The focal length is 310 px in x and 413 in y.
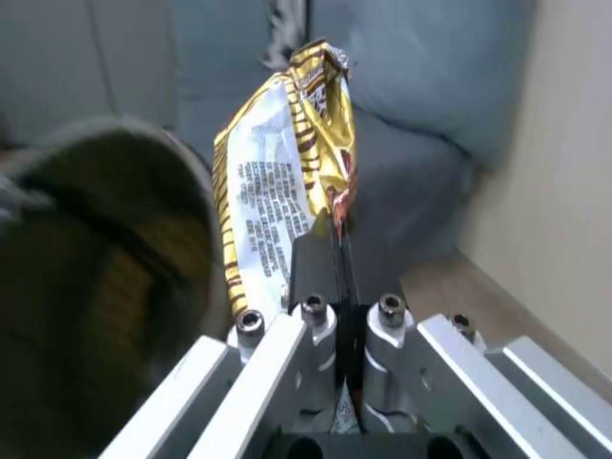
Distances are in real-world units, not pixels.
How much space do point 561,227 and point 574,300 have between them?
12.8cm

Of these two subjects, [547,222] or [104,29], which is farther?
[104,29]

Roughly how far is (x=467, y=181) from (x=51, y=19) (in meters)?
1.920

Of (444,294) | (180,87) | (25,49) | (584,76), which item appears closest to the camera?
(584,76)

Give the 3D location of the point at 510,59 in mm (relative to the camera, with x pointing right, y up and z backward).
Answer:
(453, 285, -690)

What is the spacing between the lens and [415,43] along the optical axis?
823 millimetres

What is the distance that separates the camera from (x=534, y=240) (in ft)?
2.508

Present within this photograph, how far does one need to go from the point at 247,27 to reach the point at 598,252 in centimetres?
161.6

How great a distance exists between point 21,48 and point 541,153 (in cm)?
215.0

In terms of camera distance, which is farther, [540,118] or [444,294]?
[444,294]

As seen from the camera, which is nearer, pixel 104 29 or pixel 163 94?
pixel 104 29

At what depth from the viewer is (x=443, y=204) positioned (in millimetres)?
823

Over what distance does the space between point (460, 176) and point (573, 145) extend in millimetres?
228

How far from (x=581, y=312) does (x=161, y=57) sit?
1.940 metres

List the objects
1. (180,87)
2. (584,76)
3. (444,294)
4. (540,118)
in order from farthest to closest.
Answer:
(180,87), (444,294), (540,118), (584,76)

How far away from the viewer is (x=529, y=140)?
2.431ft

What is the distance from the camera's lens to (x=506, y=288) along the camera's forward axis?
2.823 ft

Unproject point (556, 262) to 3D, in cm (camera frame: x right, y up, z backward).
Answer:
(58.3, -5.9, -72.6)

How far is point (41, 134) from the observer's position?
1649 millimetres

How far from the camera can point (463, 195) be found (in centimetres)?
85.0

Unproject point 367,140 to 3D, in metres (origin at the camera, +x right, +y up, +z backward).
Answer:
(0.156, 0.175, -0.816)

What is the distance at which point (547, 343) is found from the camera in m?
0.732

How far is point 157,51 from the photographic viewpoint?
1.691 m
